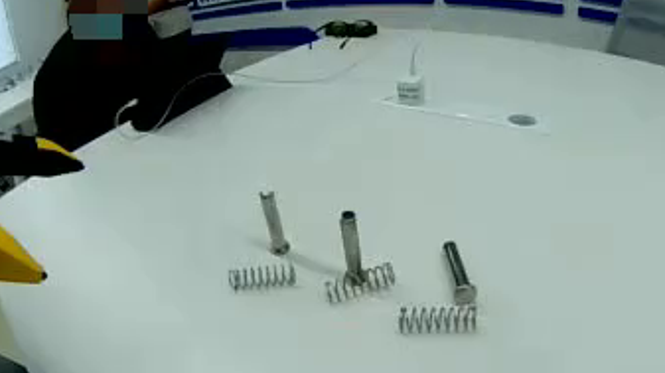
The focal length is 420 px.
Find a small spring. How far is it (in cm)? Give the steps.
Location: (415, 318)
Edges: (399, 320), (476, 318)
Apparent size = sqrt((476 - 399)**2 + (320 - 318)**2) = 77 px
True size ~ 5.1 cm
Distance = focal length * true size / apparent size = 420 * 5.1 / 77 = 27.8 cm
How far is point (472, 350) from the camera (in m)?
0.245
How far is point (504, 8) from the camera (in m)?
1.999
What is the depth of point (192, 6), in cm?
333.5
